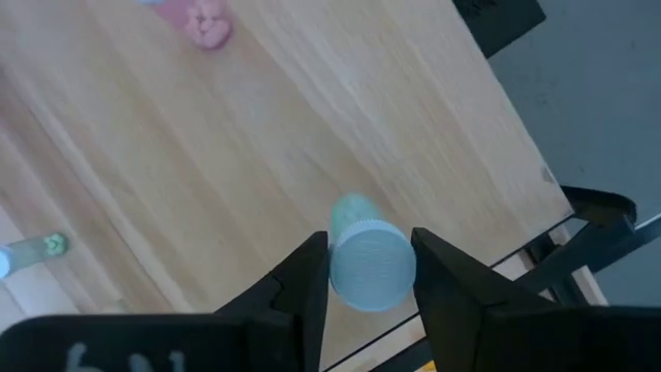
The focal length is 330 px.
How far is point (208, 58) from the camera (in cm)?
15.9
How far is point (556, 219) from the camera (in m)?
0.168
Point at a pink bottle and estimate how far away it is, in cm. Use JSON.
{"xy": [198, 16], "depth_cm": 15.8}
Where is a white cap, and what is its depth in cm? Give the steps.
Position in the image: (373, 254)
Endpoints: (373, 220), (373, 311)
Span in pixels = 311 - 220 = 91 px
Actual span ≈ 2.6 cm
Distance = focal length · actual span / span in pixels = 330 · 2.6 / 91 = 9.4 cm
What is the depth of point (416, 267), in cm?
9.4
